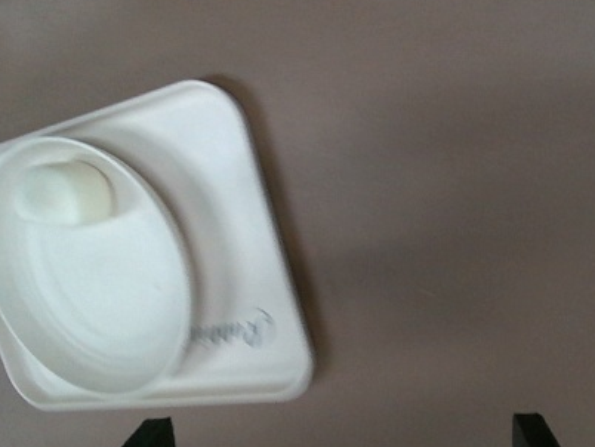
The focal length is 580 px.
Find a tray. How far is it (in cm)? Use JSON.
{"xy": [239, 200], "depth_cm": 37.3}
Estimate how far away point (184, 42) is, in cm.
36.0
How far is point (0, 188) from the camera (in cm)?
41.9
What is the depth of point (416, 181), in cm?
33.1
